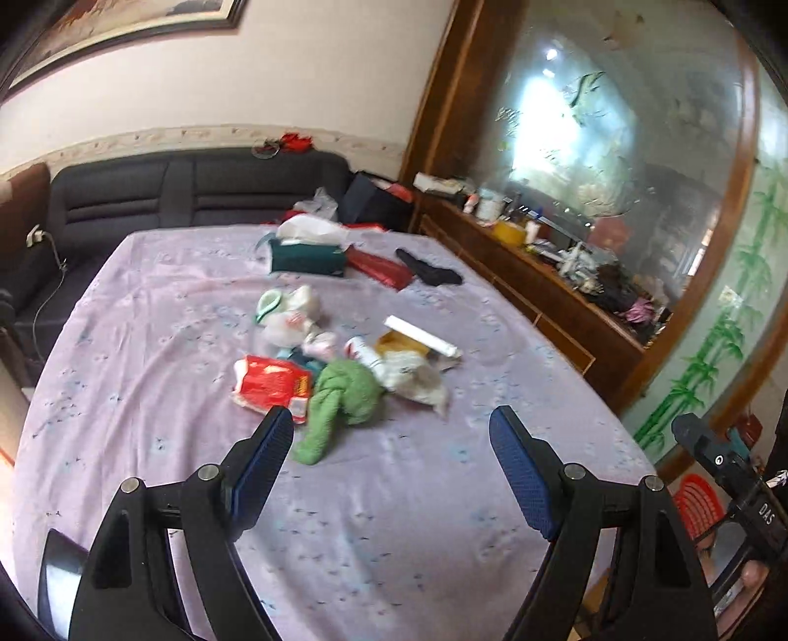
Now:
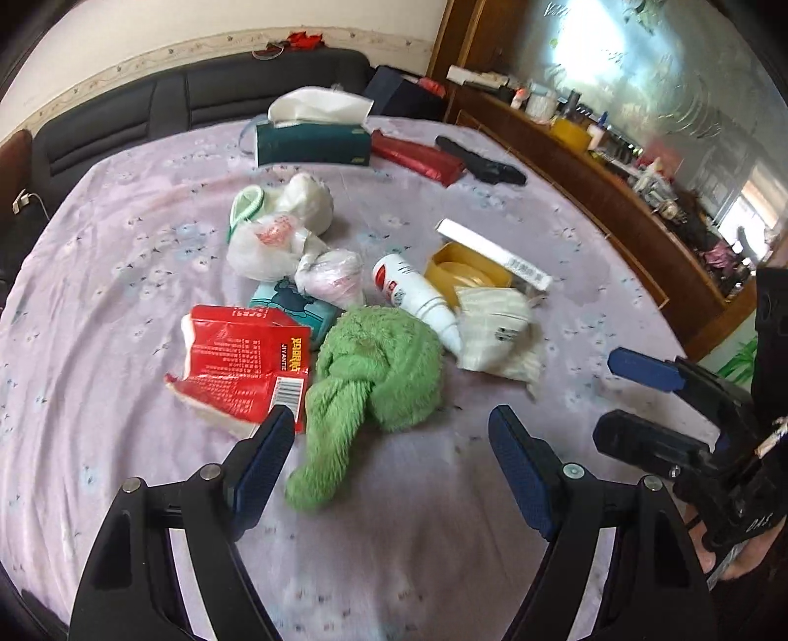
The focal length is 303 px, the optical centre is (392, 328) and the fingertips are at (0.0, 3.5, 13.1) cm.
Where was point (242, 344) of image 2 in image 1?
[274, 377]
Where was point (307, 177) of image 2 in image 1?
[308, 288]
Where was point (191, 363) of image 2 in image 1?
[242, 386]
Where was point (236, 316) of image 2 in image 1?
[271, 363]
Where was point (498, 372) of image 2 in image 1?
[412, 397]
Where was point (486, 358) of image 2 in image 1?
[395, 382]
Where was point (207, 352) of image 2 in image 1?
[252, 381]
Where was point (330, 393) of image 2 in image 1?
[322, 398]
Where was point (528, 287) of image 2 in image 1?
[440, 355]
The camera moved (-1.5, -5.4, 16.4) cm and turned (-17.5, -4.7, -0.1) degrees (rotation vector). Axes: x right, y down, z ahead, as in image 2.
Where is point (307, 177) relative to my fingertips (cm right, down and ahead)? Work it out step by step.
Match in image 1: (308, 288)
Lens distortion: too large to triangulate
Estimated depth: about 21.7 cm
Right of the camera: about -6.9 cm
Down from the camera: about -12.2 cm
Offset = (right, down, depth) - fingertips = (-6.9, -12.2, 21.7) - (0.0, 3.5, 13.1) = (-6.9, -15.7, 8.6) cm
Between the fingers? no
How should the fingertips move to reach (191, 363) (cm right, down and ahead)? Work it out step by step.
Match in image 1: (242, 386)
Lens distortion: too large to triangulate
Estimated depth: about 16.2 cm
Right of the camera: about -12.8 cm
Down from the camera: about 2.3 cm
Offset = (right, down, depth) - fingertips = (-12.8, 2.3, 16.2) - (0.0, 3.5, 13.1) = (-12.8, -1.2, 3.1) cm
Between the fingers? no
